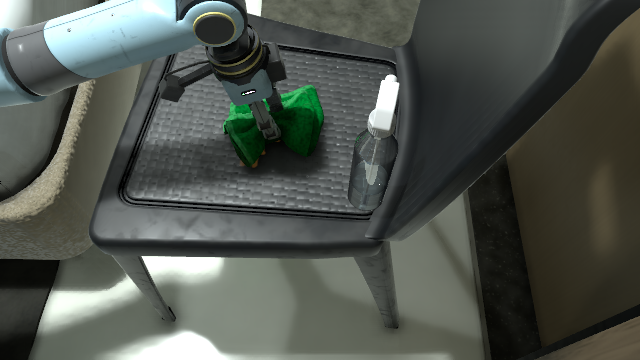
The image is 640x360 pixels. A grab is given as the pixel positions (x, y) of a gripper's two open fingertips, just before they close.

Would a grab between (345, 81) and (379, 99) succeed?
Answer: No

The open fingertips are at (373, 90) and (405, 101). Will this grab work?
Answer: Yes

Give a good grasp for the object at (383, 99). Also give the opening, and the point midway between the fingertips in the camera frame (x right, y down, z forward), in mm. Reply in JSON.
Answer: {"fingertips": [[364, 110], [403, 118]], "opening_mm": 42, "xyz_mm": [67, -69, 526]}

